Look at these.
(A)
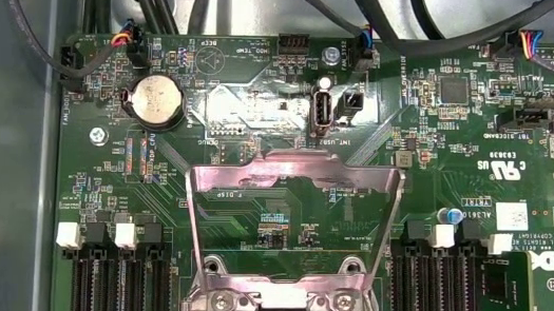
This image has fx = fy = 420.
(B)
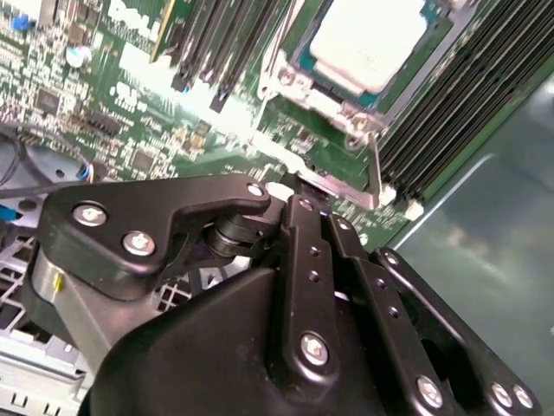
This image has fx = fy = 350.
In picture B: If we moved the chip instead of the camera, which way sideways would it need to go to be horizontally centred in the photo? right
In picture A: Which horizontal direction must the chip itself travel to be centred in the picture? left
